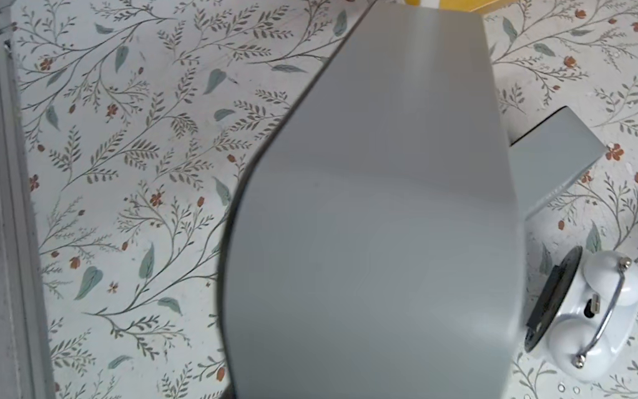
1. Need the farther of the surface at (x=225, y=165) and the surface at (x=604, y=257) from the camera.
the surface at (x=225, y=165)
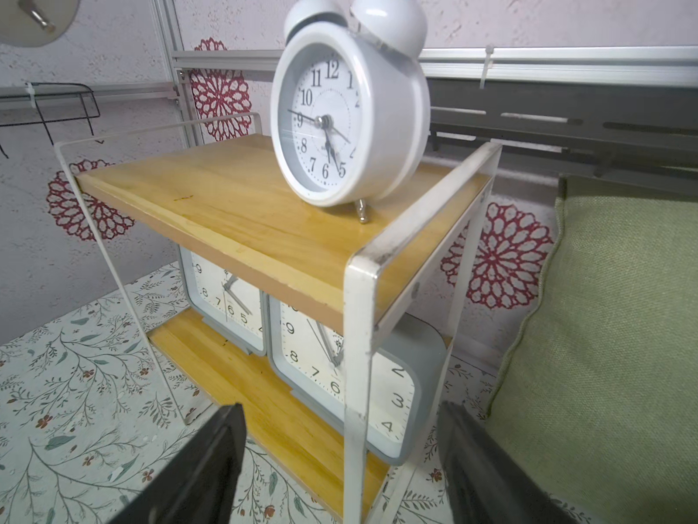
2. Need the farther of the surface at (x=478, y=96) and the round white clock near (x=323, y=131) from the camera.
the surface at (x=478, y=96)
